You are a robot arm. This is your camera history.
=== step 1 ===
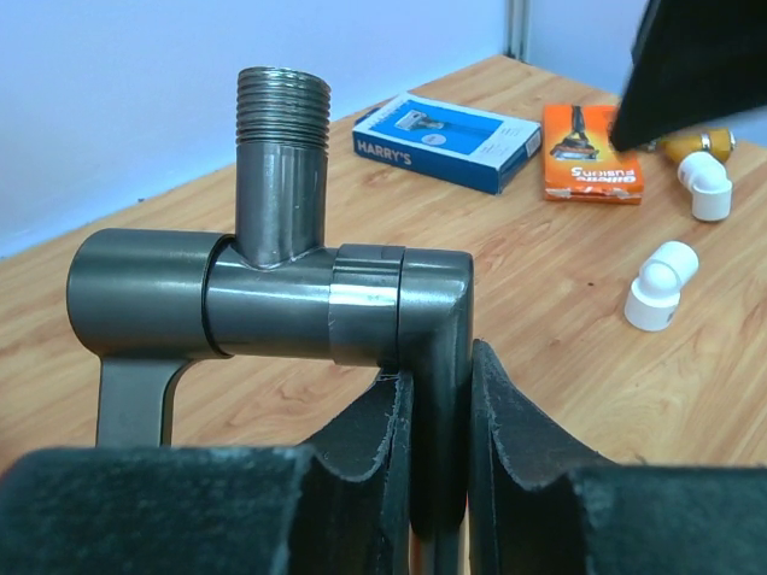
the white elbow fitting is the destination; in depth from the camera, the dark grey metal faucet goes farther
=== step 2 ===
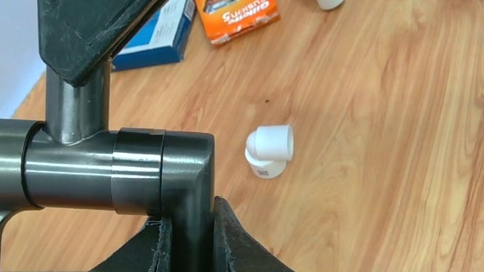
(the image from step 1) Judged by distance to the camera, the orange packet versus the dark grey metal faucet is farther.
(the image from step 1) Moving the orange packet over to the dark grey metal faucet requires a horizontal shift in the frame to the left.
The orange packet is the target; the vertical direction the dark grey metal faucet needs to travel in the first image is up.
